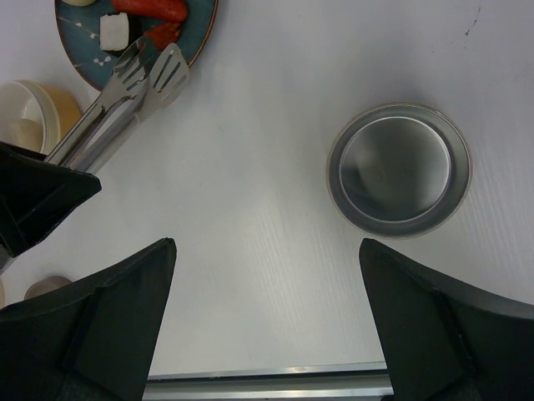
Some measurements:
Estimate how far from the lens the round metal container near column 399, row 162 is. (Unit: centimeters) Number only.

30.6

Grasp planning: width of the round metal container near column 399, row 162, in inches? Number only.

4.9

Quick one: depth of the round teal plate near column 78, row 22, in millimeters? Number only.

384

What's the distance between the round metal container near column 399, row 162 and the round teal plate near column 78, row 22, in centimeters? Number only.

39.8

